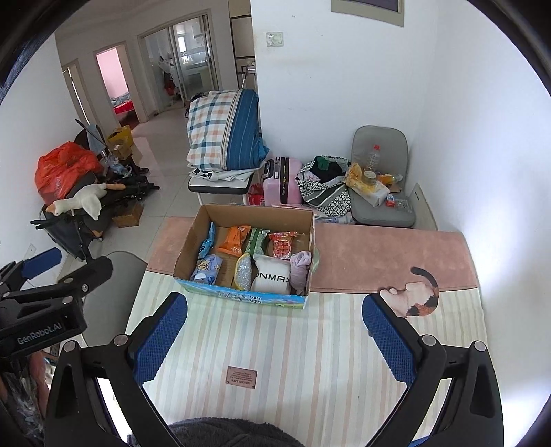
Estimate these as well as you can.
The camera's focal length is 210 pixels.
Let me know the depth of the spot at [136, 320]. Answer in a sentence.

The z-distance from the camera to the spot at [136, 320] is 20.7 inches.

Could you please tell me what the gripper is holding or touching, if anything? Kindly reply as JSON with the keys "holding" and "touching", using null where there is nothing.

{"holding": null, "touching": null}

What is the distance between the camera and the spot at [268, 120]? Answer in a sentence.

From the viewpoint of this photo, the spot at [268, 120] is 46.6 inches away.

Depth to the box seen at [241, 296], please. Answer in a sentence.

The estimated depth of the box seen at [241, 296] from the camera is 19.8 inches.

What's the range from the camera to the spot at [113, 184]? Answer in a sentence.

The spot at [113, 184] sits 60.1 inches from the camera.

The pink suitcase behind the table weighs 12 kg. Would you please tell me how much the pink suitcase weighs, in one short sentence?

The pink suitcase weighs 12 kg.

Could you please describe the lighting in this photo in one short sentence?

The room is brightly and fairly evenly lit.

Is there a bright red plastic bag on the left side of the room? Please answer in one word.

Yes

